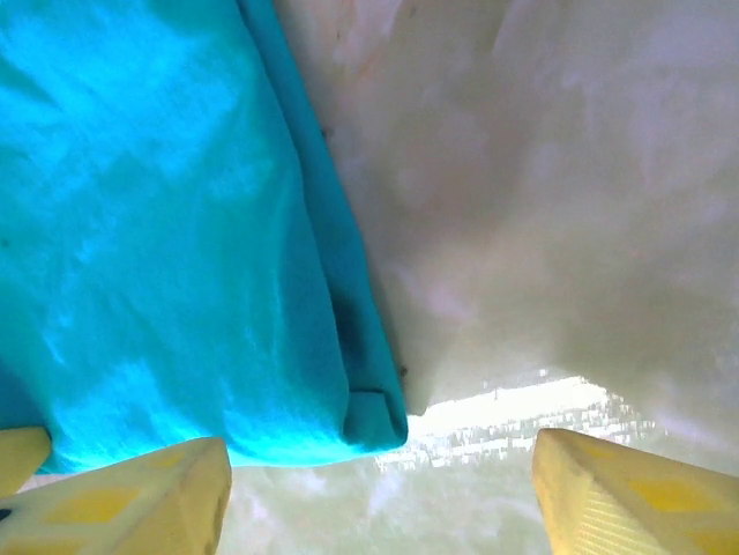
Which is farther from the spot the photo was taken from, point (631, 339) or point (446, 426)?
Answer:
point (446, 426)
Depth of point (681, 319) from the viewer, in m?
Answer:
0.097
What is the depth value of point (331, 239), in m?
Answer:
0.127
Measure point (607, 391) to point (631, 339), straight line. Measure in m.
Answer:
0.015
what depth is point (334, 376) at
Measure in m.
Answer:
0.127
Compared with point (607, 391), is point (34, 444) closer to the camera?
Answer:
no
